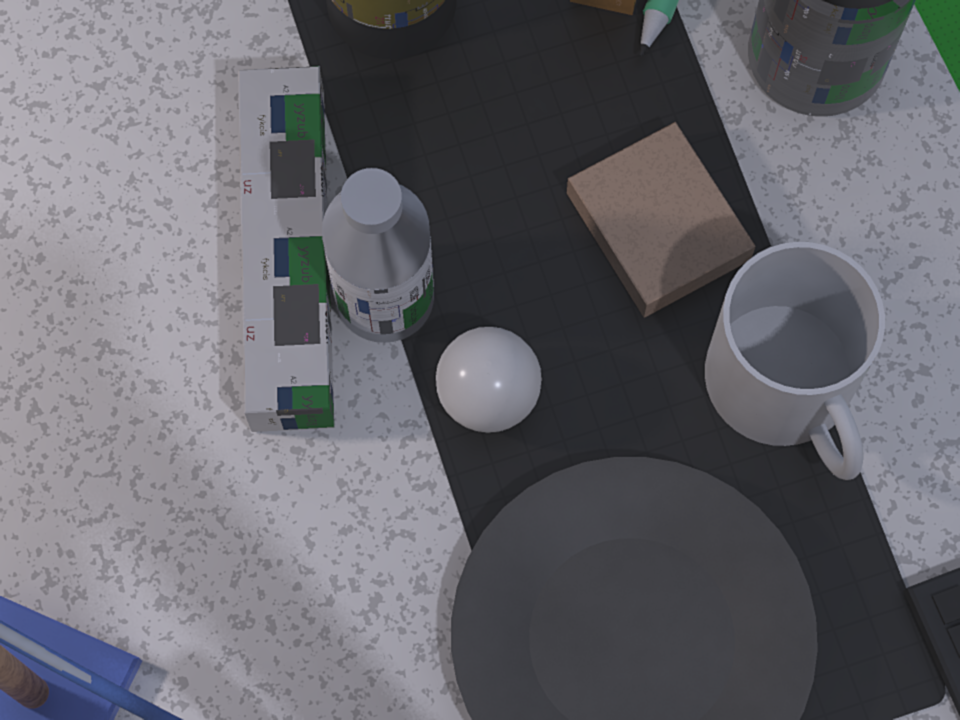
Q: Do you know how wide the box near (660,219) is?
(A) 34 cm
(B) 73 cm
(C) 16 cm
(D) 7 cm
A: D
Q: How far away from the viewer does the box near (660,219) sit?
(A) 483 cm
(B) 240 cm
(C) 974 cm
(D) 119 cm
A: D
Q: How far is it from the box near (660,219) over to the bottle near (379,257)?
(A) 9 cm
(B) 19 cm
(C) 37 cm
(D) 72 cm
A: B
